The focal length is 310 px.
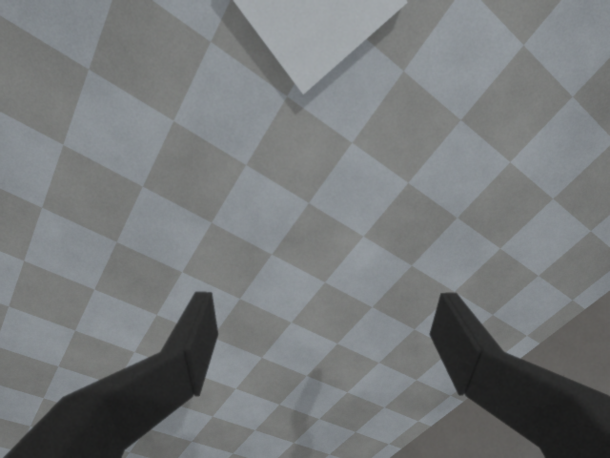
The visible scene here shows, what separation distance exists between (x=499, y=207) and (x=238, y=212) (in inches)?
5.58

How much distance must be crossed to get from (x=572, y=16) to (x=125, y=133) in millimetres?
200

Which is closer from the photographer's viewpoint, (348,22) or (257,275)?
(348,22)

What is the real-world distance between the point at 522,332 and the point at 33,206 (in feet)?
0.999

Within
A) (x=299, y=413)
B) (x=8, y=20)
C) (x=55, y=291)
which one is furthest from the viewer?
(x=299, y=413)

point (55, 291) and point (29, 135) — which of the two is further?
point (55, 291)

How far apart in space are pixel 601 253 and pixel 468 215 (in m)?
0.094

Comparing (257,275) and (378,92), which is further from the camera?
(257,275)

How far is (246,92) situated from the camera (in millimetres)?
137

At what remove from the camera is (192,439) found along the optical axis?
9.86 inches

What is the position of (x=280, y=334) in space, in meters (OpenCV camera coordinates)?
(-0.016, 0.069, 0.204)

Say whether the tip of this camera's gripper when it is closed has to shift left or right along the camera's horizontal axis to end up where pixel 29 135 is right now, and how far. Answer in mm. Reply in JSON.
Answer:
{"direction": "left", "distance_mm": 132}

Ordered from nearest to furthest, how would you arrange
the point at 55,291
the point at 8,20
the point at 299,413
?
the point at 8,20 → the point at 55,291 → the point at 299,413

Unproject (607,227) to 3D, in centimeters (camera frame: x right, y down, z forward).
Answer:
(17.6, -0.1, 18.1)

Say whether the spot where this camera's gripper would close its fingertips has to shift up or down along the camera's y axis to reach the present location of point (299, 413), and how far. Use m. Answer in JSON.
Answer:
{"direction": "down", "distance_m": 0.114}

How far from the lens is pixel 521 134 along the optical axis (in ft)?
0.501

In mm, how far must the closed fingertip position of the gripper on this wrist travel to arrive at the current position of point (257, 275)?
78

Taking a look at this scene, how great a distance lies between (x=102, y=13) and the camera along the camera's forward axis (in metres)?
0.122

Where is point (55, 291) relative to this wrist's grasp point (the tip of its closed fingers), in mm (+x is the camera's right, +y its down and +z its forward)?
(-151, 5, 67)

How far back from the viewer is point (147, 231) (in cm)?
16.5

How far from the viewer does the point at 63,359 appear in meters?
0.203

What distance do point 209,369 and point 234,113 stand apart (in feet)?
0.560

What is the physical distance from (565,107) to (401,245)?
101 mm

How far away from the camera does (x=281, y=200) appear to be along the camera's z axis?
0.530 feet

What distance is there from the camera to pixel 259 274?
0.181 m

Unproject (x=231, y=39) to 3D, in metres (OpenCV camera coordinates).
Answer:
(-0.030, -0.078, 0.128)

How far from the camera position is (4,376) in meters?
0.207
